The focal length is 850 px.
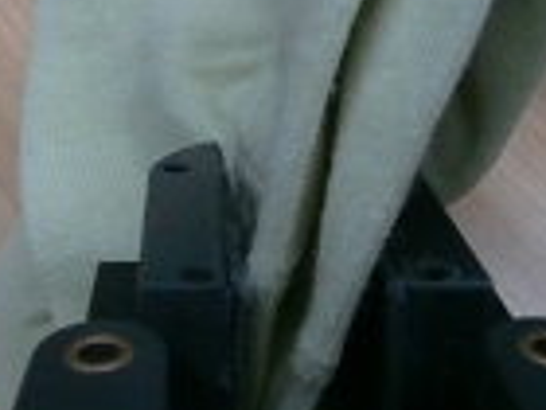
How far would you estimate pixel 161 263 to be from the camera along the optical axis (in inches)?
3.00

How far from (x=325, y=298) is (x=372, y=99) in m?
0.019

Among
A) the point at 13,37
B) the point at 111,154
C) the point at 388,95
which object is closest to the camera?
the point at 388,95

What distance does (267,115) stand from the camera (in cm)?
9.7

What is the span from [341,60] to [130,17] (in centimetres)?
4.2

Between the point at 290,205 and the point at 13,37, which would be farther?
the point at 13,37

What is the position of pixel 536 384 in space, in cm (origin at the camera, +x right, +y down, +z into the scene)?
(2.0, 1.4, 6.7)

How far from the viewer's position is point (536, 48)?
10.1cm

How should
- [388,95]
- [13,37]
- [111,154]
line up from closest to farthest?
[388,95] → [111,154] → [13,37]

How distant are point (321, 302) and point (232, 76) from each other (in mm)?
35

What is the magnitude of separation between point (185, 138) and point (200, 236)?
1.00 inches

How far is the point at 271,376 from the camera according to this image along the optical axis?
0.085m

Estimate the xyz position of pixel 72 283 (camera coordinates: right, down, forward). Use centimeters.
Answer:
(-2.6, 1.0, 10.9)

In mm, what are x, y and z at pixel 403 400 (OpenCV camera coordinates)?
(11, 17, 77)

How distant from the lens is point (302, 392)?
0.083 m

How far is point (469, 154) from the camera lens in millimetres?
115

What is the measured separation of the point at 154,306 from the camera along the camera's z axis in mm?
73

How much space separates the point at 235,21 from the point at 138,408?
2.29 inches

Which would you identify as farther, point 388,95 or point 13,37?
point 13,37

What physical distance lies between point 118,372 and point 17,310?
8.9 centimetres

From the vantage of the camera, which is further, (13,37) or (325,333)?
(13,37)

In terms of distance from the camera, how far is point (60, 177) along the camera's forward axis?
11.1 cm

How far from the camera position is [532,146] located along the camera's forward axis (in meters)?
0.179
